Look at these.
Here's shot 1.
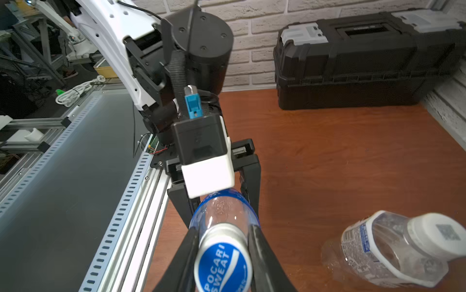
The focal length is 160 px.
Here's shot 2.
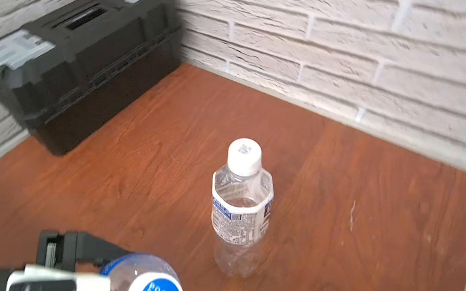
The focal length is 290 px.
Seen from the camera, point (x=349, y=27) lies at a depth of 53.2 centimetres.
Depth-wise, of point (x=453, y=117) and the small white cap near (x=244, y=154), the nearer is the small white cap near (x=244, y=154).
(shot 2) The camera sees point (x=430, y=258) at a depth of 43.2 centimetres.
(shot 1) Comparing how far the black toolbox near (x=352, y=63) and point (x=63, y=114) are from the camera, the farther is point (x=63, y=114).
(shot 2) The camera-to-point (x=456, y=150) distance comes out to 53.9 centimetres.
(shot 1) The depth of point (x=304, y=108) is 54.7 centimetres.
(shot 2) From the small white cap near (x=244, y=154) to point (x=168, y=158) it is 24.3 centimetres.
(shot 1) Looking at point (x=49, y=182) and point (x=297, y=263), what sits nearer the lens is point (x=297, y=263).
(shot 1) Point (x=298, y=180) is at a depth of 42.2 centimetres.
